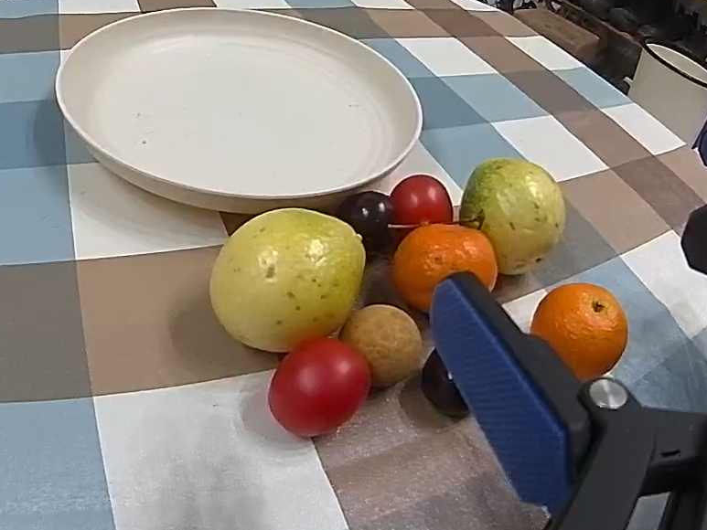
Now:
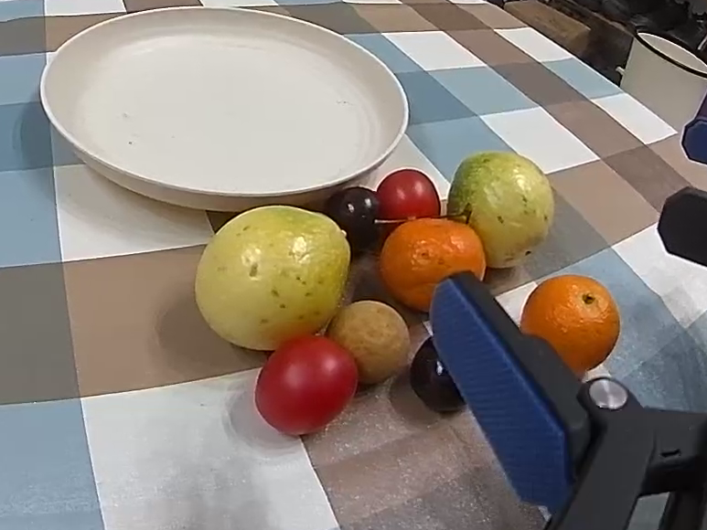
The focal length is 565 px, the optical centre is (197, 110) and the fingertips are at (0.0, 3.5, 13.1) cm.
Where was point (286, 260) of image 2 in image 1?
[302, 263]
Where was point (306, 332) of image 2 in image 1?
[320, 334]
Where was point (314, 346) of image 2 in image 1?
[328, 349]
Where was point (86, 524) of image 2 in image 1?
[96, 522]
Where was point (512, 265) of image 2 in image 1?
[522, 272]
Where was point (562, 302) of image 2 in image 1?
[571, 309]
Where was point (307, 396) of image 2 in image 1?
[320, 398]
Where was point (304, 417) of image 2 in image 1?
[316, 419]
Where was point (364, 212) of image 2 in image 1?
[378, 216]
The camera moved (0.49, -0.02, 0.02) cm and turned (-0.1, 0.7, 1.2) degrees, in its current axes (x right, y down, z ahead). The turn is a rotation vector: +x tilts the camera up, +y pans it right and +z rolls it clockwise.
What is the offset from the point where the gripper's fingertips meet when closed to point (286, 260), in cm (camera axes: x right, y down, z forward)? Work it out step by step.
In image 1: (302, 263)
Lens distortion: too large to triangulate
Estimated depth ≈ 21.0 cm
Right of the camera ≈ 3.4 cm
Down from the camera ≈ 5.8 cm
From the fingertips = (right, down, depth) - fingertips = (3.4, 5.8, 21.0) - (0.0, 3.5, 13.1) = (3.4, 2.3, 7.9) cm
Would the fingertips close on that exact spot? no
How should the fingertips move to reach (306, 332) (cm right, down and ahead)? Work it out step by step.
In image 1: (320, 334)
Lens distortion: too large to triangulate
Estimated depth ≈ 20.8 cm
Right of the camera ≈ 4.3 cm
Down from the camera ≈ 8.8 cm
From the fingertips = (right, down, depth) - fingertips = (4.3, 8.8, 20.8) - (0.0, 3.5, 13.1) = (4.3, 5.3, 7.7) cm
Would the fingertips close on that exact spot? no
